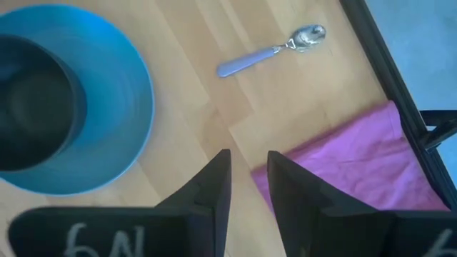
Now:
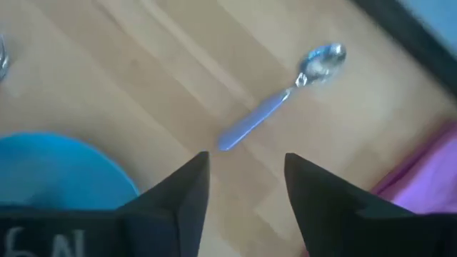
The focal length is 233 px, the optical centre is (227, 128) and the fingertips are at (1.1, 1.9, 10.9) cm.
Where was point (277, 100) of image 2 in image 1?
[269, 52]
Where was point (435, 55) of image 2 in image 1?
[379, 56]
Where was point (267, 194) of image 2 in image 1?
[242, 119]
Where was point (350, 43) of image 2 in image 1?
[330, 29]
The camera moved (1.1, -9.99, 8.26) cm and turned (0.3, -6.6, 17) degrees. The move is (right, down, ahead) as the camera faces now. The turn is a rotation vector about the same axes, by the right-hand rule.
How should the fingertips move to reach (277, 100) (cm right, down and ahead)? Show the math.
In image 1: (269, 52)
Lens distortion: small
With the camera's turn undone = (269, 52) rotated by (-0.3, 6.6, -17) degrees = (272, 39)
Parallax in y = 39 − 100 = -61 px
Pixels from centre = 39 − 128 = -89 px
Depth = (focal length × move down − pixels from centre × move ahead) / parallax = (233 × (-9.99) − (-89) × 8.26) / (-61) = (-2327.67 − (-735.14)) / (-61) = -1592.53 / (-61) = 26.1 cm
Right of the camera = (x − centre x) × depth / focal length = (277 − 227) × 26.1 / 233 = 5.6 cm
Down from the camera = (y − centre y) × depth / focal length = (100 − 128) × 26.1 / 233 = -3.1 cm
From the fingertips = (right, down, depth) − fingertips = (5.6, -3.1, 26.1) − (1.1, 1.9, 10.9) = (4.5, -5.0, 15.2) cm
Would the fingertips close on that exact spot? no
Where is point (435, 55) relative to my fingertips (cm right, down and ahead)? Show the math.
In image 1: (379, 56)
Lens distortion: small
With the camera's turn undone = (379, 56) rotated by (-0.3, 6.6, -17) degrees = (389, 3)
Parallax in y = 3 − 55 = -52 px
Pixels from centre = 3 − 128 = -125 px
Depth = (focal length × move down − pixels from centre × move ahead) / parallax = (233 × (-9.99) − (-125) × 8.26) / (-52) = (-2327.67 − (-1032.5)) / (-52) = -1295.17 / (-52) = 24.9 cm
Right of the camera ≈ 22.5 cm
Down from the camera ≈ -7.9 cm
From the fingertips = (right, down, depth) − fingertips = (22.5, -7.9, 24.9) − (1.1, 1.9, 10.9) = (21.4, -9.8, 14.0) cm
Would the fingertips close on that exact spot? no
